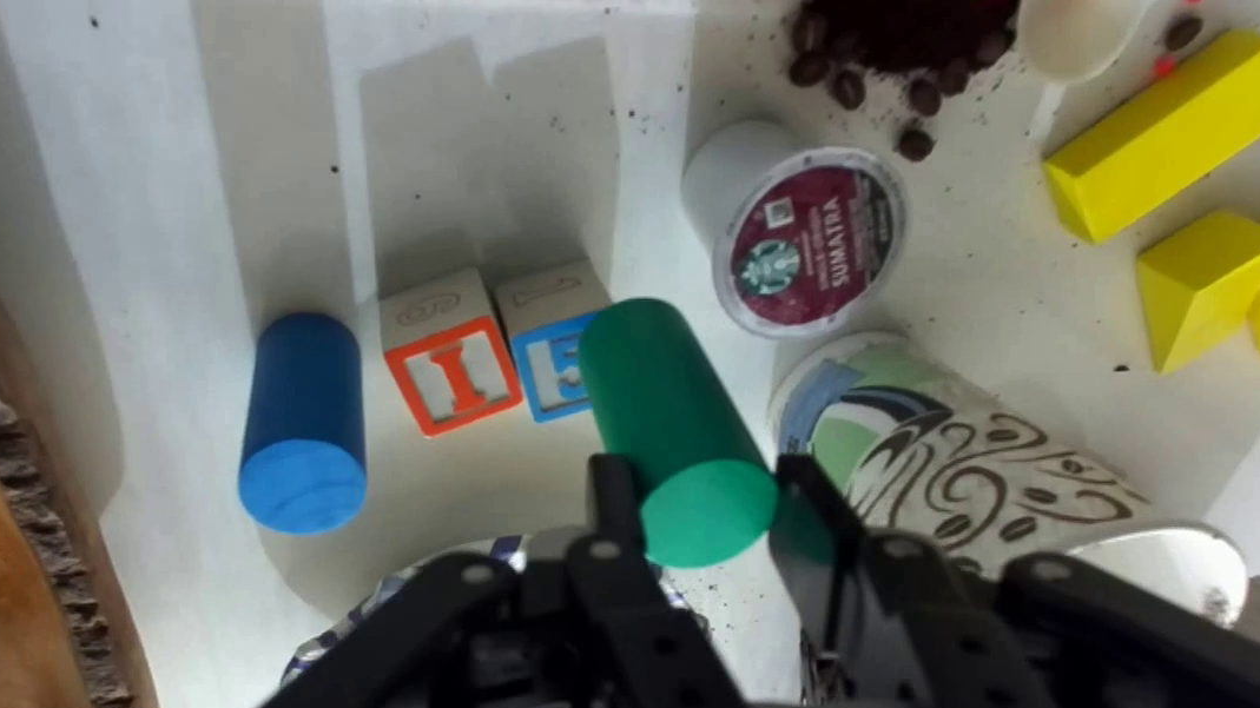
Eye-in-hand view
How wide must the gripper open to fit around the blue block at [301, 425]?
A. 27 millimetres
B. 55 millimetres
A.

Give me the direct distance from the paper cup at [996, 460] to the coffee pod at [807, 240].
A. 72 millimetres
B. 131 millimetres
A.

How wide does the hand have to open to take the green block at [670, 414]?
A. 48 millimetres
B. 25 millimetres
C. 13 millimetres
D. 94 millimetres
B.

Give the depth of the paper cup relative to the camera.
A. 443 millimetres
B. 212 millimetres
B.

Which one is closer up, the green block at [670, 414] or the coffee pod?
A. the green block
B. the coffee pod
A.

